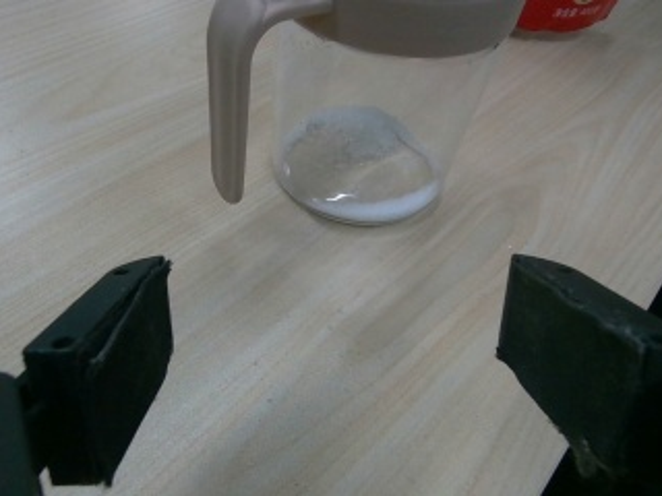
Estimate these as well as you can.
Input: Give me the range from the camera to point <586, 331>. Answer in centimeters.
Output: 7 centimeters.
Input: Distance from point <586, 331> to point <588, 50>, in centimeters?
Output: 30 centimeters.
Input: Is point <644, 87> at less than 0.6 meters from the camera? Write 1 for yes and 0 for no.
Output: 1
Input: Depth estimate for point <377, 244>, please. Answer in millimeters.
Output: 187 millimeters.
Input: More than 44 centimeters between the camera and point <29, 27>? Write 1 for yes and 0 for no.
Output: 0
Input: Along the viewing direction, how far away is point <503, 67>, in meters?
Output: 0.28 meters.
